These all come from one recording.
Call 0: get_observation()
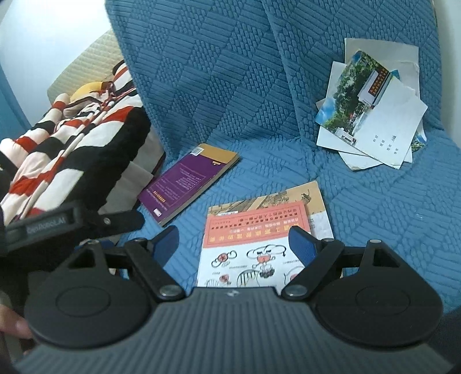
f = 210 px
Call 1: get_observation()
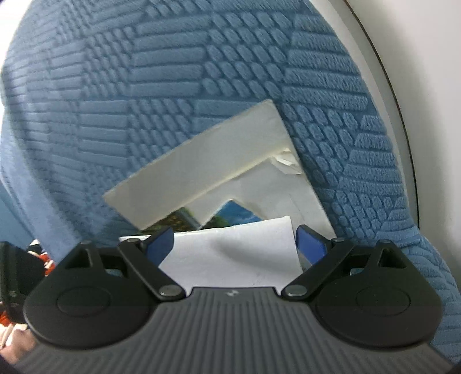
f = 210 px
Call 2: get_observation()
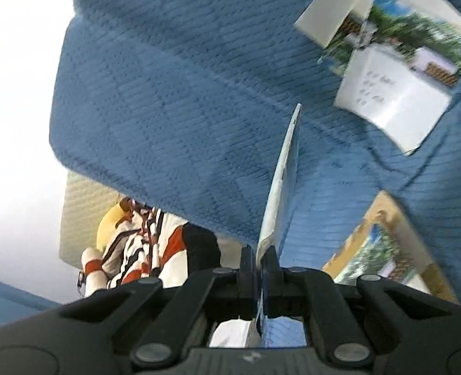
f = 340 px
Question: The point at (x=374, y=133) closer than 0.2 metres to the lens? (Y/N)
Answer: N

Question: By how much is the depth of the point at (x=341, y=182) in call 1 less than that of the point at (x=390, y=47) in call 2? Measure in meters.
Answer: 0.242 metres

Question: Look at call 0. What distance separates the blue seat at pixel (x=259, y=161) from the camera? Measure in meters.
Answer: around 0.409 metres

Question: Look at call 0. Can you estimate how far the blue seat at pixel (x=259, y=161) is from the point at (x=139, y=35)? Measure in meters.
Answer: around 0.380 metres

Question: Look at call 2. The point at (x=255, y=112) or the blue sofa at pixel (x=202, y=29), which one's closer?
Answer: the blue sofa at pixel (x=202, y=29)

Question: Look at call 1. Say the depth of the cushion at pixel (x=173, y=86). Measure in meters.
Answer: around 0.138 metres

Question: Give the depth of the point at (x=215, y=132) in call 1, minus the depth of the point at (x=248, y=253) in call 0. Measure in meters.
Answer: -0.096 metres

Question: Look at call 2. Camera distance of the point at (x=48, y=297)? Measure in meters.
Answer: around 2.714 metres

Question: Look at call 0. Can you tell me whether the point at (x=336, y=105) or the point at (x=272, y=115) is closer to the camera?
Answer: the point at (x=336, y=105)

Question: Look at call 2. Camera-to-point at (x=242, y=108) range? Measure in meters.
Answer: around 0.512 metres

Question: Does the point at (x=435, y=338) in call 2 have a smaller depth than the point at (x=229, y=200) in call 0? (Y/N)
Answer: Y

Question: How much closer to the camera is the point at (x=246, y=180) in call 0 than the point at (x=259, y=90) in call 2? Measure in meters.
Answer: 0.065 metres

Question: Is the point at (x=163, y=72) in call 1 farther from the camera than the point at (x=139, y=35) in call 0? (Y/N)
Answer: N

